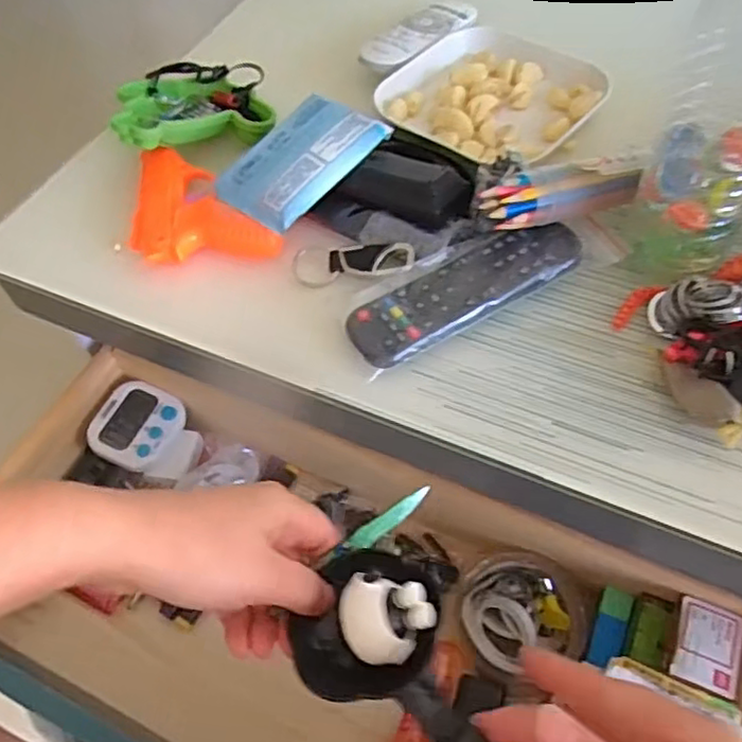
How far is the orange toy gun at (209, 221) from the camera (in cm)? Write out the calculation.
Edges: (128, 239), (283, 239)
Real span across the view ≈ 10.5 cm
Span in pixels = 283 − 128 = 155 px
Focal length ≈ 680 px
Depth = focal length × real span ÷ span in pixels = 680 × 10.5 ÷ 155 = 46.1 cm
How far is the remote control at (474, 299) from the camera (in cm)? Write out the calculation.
Edges: (355, 347), (572, 230)
Real span across the view ≈ 14.6 cm
Span in pixels = √((572 − 355)² + (347 − 230)²) = 247 px
Depth = focal length × real span ÷ span in pixels = 680 × 14.6 ÷ 247 = 40.2 cm
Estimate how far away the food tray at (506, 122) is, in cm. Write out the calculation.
Edges: (373, 102), (610, 86)
Real span across the view ≈ 18.0 cm
Span in pixels = √((610 − 373)² + (102 − 86)²) = 238 px
Depth = focal length × real span ÷ span in pixels = 680 × 18.0 ÷ 238 = 51.4 cm
